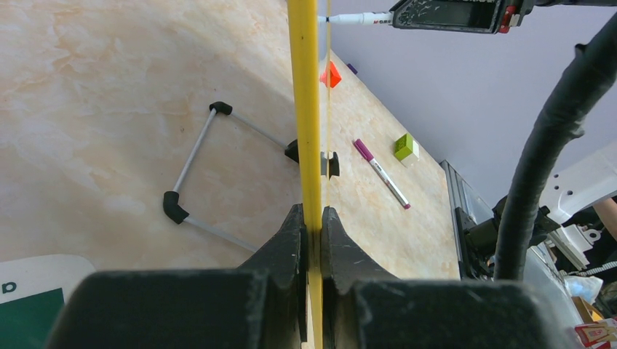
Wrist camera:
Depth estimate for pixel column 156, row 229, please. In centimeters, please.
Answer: 21.9
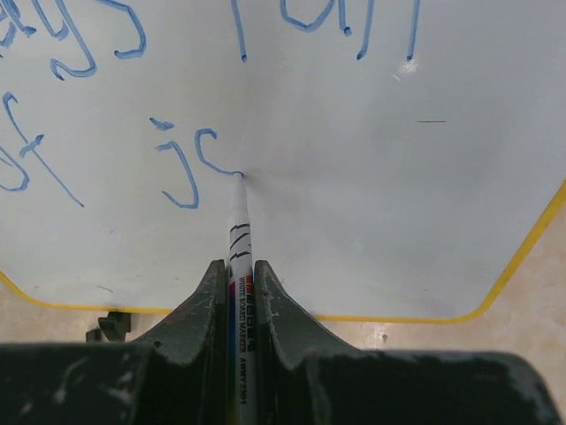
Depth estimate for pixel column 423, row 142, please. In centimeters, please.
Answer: 16.4
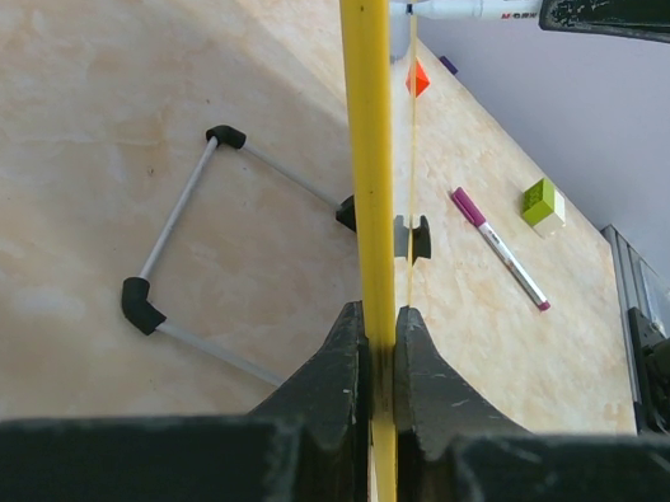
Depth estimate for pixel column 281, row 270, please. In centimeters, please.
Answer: 31.6
